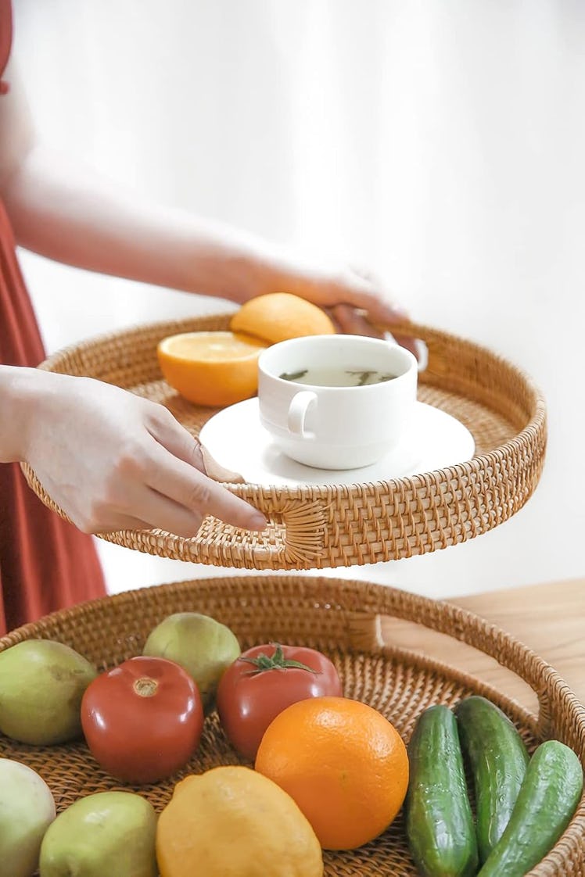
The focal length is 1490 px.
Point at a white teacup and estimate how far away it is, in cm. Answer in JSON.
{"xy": [333, 405], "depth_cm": 82.4}
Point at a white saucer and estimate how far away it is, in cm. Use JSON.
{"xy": [281, 470], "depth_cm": 84.9}
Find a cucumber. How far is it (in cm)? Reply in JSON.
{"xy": [490, 767], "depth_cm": 86.6}
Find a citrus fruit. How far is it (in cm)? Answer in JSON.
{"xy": [337, 767], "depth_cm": 81.4}
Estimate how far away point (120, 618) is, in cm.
100.4
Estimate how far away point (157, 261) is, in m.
1.082
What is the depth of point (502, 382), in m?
0.991
